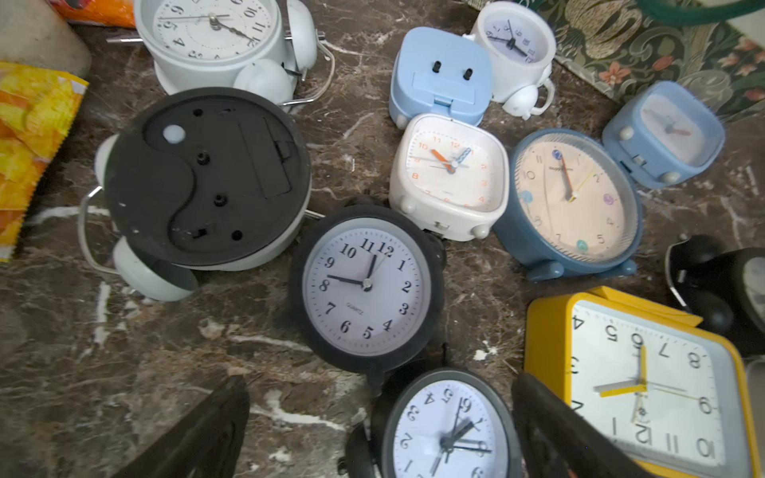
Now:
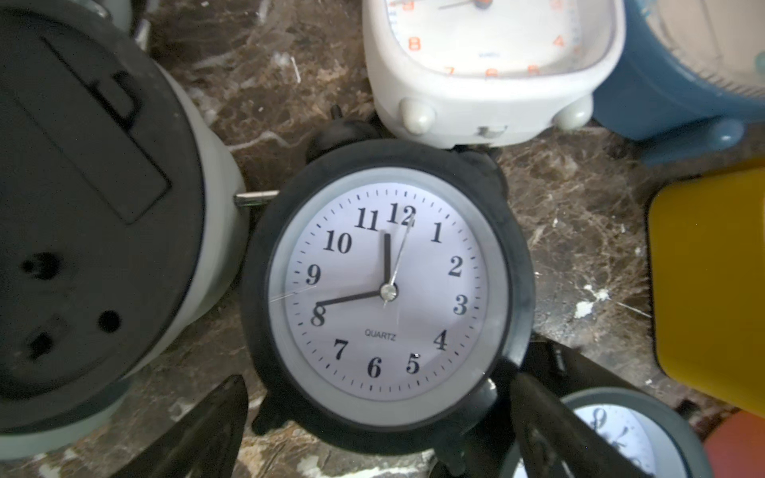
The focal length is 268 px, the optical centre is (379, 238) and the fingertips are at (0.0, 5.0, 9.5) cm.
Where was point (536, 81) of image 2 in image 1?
[465, 209]
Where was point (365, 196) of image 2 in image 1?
[369, 234]
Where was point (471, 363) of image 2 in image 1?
[399, 343]
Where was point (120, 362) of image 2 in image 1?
[234, 256]
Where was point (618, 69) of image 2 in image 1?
[511, 222]
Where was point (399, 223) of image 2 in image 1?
[383, 253]
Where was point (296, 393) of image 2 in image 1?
[304, 314]
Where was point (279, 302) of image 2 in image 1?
[309, 268]
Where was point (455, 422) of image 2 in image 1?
[379, 366]
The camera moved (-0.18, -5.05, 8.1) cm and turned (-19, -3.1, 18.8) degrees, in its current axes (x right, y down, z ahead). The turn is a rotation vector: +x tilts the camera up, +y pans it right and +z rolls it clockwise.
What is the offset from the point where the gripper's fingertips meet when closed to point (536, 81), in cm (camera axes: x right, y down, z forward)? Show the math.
Match in image 1: (465, 209)
Lens distortion: small
With the camera's turn undone = (465, 209) rotated by (19, 3.1, -18.8) degrees = (461, 78)
Shift in x = 461 - 536 = -75 px
Pixels from centre = 461 - 379 = 82 px
Depth = (focal length * move right - pixels from centre * move ahead) / shift = (268 * (-0.18) - 82 * 8.1) / (-75) = (-48.24 - 664.2) / (-75) = -712.44 / (-75) = 9.5 cm
Right of the camera: about 5.6 cm
Down from the camera: about -5.2 cm
Offset = (right, down, depth) - fingertips = (5.6, -5.2, 9.5) - (0.0, 5.0, 9.5) = (5.6, -10.2, 0.0) cm
Between the fingers? no
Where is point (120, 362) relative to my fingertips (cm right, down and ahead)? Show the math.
Match in image 1: (234, 256)
Lens distortion: small
With the camera's turn undone = (234, 256) rotated by (19, 3.1, -18.8) degrees = (250, 211)
Shift in y = 211 - 362 = -151 px
Pixels from centre = 211 - 238 = -27 px
Depth = (focal length * move down - pixels from centre * move ahead) / shift = (268 * (-5.05) - (-27) * 8.1) / (-151) = (-1353.4 - (-218.7)) / (-151) = -1134.7 / (-151) = 7.5 cm
Right of the camera: about -7.2 cm
Down from the camera: about 3.3 cm
Offset = (right, down, depth) - fingertips = (-7.2, 3.3, 7.5) - (0.0, 5.0, 9.5) = (-7.2, -1.7, -2.0) cm
Between the fingers? no
